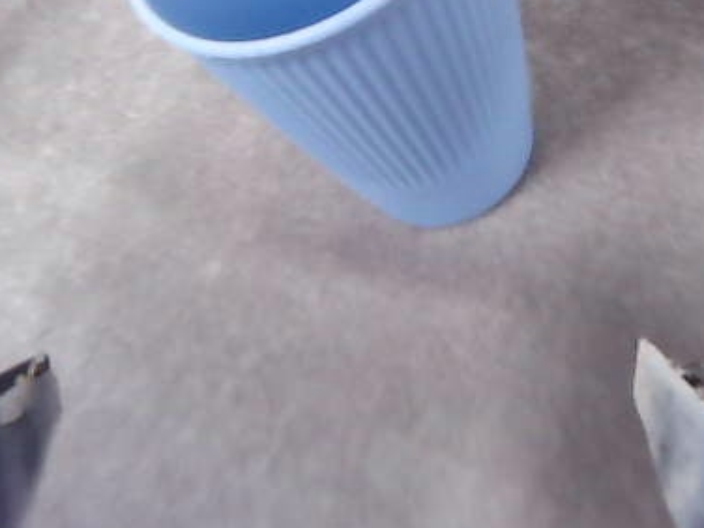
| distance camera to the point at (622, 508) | 200 millimeters |
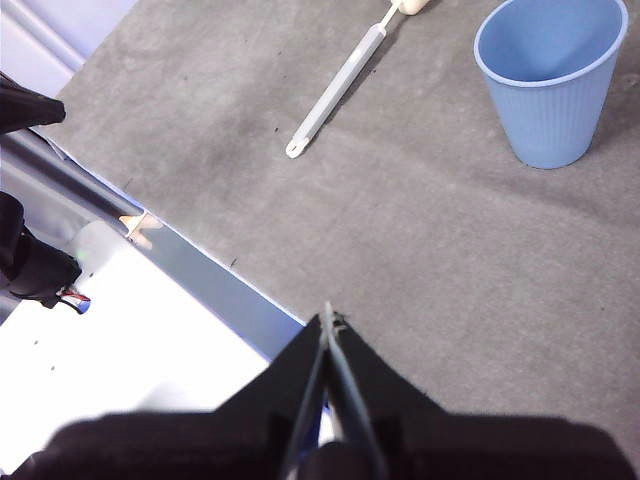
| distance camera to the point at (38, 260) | 480 millimeters |
